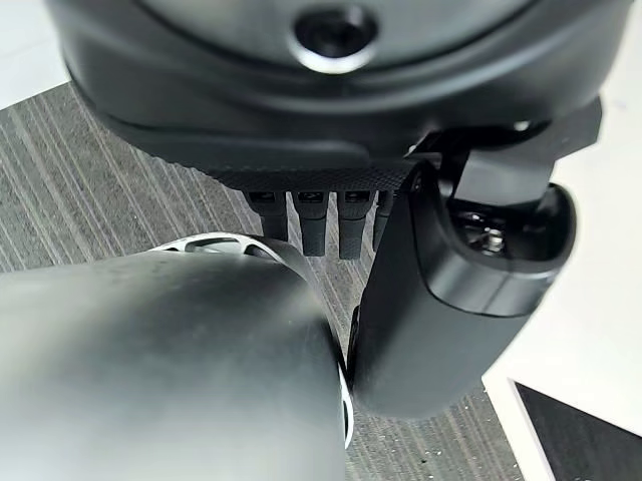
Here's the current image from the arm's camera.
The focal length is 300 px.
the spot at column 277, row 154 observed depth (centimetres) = 6.2
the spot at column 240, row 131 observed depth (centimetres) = 5.4
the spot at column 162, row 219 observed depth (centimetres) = 52.1
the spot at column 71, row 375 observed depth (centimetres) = 5.4
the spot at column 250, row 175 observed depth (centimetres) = 9.8
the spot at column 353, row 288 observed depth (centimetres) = 58.4
